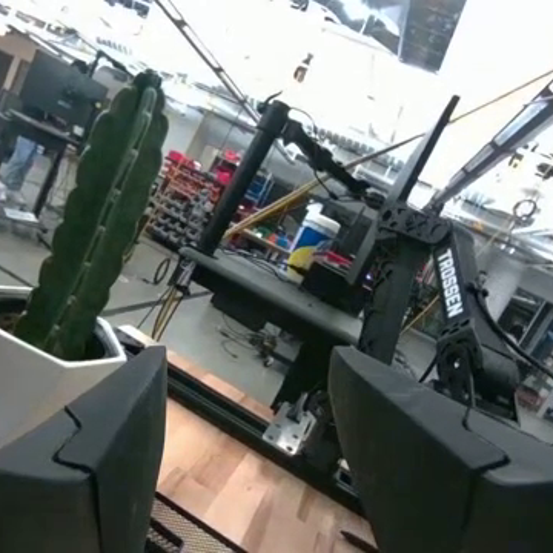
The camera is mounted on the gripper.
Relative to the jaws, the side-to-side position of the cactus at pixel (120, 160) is 7.6 centimeters left.
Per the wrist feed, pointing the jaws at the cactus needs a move up.
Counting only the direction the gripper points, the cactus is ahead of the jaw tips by 29.4 centimeters.
